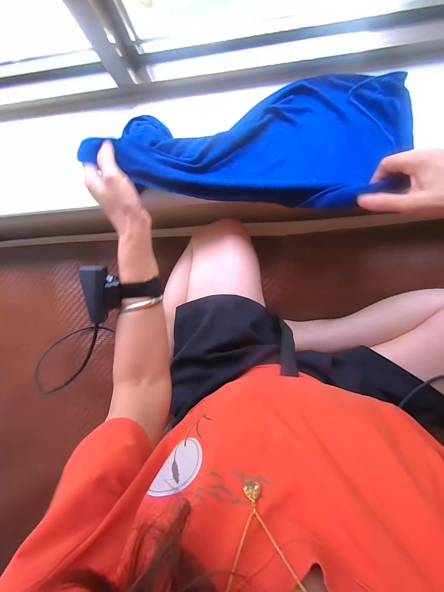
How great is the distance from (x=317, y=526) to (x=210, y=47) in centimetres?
69.5

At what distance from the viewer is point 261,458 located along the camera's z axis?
198 mm

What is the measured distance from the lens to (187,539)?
153 mm

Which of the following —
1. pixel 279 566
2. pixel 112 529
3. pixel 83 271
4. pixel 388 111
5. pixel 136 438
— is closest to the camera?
pixel 279 566

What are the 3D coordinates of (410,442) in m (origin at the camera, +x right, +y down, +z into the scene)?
(0.148, 0.115, 0.203)

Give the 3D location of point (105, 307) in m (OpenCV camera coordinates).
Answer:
(-0.149, 0.015, 0.329)

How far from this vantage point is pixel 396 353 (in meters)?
0.44

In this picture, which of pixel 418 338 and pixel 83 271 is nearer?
pixel 83 271

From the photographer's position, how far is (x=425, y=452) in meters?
0.19

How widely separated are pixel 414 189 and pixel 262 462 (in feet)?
1.10

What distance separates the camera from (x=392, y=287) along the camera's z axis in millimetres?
547

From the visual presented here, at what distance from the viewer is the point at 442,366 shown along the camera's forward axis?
423 millimetres

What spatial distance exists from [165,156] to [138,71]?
0.514ft

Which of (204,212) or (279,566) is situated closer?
(279,566)

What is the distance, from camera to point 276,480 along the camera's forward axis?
18.3cm

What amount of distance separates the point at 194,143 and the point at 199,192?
96 millimetres

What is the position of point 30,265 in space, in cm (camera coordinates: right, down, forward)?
(-57.2, -9.1, 76.9)

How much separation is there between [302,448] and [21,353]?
2.587ft

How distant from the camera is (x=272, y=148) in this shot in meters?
0.42

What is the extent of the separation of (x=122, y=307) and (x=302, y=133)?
0.39 metres

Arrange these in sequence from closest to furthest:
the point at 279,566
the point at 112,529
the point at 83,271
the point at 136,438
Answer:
1. the point at 279,566
2. the point at 112,529
3. the point at 136,438
4. the point at 83,271

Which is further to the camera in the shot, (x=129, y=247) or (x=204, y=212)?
(x=204, y=212)

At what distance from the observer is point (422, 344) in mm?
433
